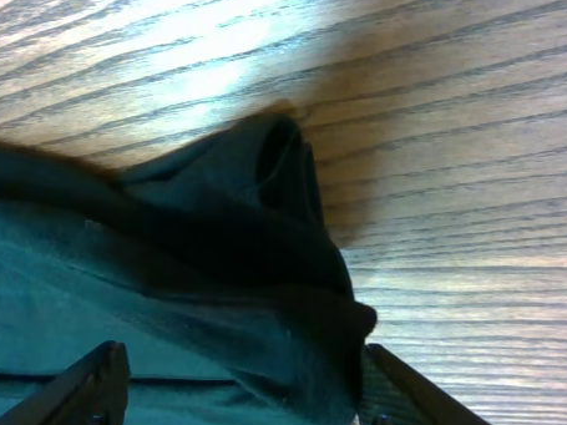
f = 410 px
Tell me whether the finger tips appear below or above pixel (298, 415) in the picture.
above

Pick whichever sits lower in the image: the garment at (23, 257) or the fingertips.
the fingertips

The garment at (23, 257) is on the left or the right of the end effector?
left

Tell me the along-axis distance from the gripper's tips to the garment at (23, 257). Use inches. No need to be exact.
3

